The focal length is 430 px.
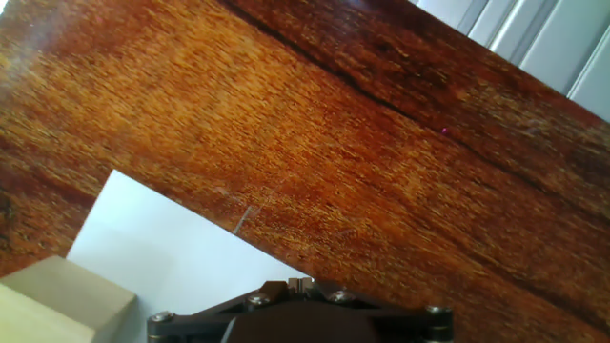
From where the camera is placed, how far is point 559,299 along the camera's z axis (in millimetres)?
291

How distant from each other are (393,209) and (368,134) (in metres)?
0.052

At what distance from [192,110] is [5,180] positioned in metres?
0.132

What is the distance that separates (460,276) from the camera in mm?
290

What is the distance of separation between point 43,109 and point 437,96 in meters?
0.260

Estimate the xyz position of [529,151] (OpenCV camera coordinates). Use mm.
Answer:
(147, -10, 288)

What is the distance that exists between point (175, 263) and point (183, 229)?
0.024 m

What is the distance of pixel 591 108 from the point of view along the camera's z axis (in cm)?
28.7

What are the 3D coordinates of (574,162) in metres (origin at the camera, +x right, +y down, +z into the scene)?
(0.177, -0.004, 0.288)

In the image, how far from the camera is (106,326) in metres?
0.249

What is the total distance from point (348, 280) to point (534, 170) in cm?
14.4

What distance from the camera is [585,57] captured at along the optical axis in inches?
11.31

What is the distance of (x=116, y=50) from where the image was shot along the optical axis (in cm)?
28.4

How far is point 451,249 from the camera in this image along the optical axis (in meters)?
0.289

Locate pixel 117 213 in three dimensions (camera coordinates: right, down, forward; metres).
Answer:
(-0.126, 0.031, 0.287)

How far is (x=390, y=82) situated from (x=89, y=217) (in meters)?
0.219

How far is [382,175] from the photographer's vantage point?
0.287 metres

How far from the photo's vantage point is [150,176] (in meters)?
0.287
